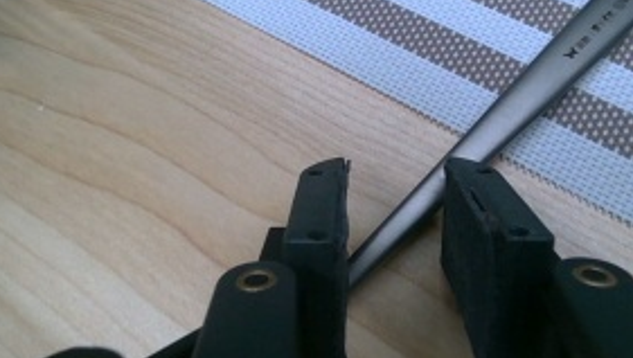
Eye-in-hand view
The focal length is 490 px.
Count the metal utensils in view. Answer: One
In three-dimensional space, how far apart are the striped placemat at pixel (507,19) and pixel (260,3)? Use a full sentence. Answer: The estimated distance from pixel (260,3) to the striped placemat at pixel (507,19) is 0.069 meters.
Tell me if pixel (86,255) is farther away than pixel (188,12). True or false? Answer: false
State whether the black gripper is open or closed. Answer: The gripper is open, with a gap between its fingers.
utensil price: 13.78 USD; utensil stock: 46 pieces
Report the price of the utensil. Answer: The utensil's price is 13.78 USD.
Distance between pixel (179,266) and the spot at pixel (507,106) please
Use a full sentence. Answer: A string stretched from pixel (179,266) to the spot at pixel (507,106) would measure 0.088 meters.
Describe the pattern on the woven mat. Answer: Pale blue and speckled brown stripes
